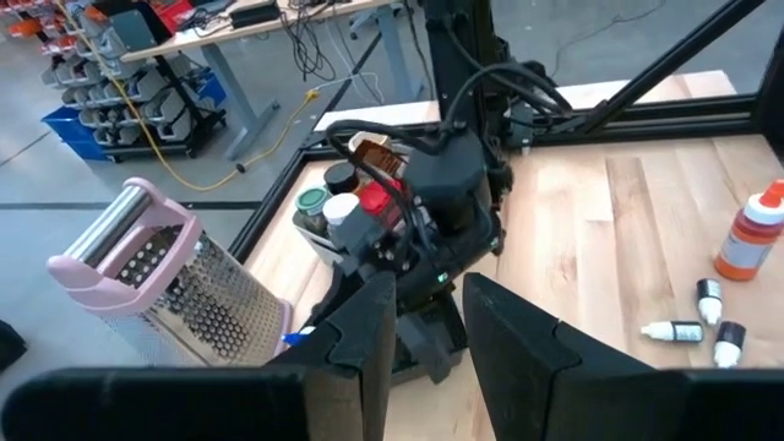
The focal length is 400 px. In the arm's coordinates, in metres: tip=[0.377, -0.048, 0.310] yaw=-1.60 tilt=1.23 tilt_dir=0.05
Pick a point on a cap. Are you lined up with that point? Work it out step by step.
Cap: at (341, 178)
Going straight down, the gripper lands: below the image
Error right in the image ~ -0.126 m
Error up in the image ~ 0.366 m
Image right, in the arm's axes = (cos(yaw), sin(yaw)) = (cos(-1.60), sin(-1.60)) = (-0.029, -1.000)
Image up, in the arm's axes = (-sin(yaw), cos(yaw)) = (1.000, -0.029)
Move = error right * image right + error up * image up = -0.126 * (-0.029, -1.000) + 0.366 * (1.000, -0.029) = (0.370, 0.115) m
Goal = tip + move = (0.377, -0.048) + (0.370, 0.115) = (0.747, 0.067) m
Length of the move = sqrt(0.370**2 + 0.115**2) = 0.387 m
Lined up (within 0.02 m)? 0.387 >= 0.02, so no
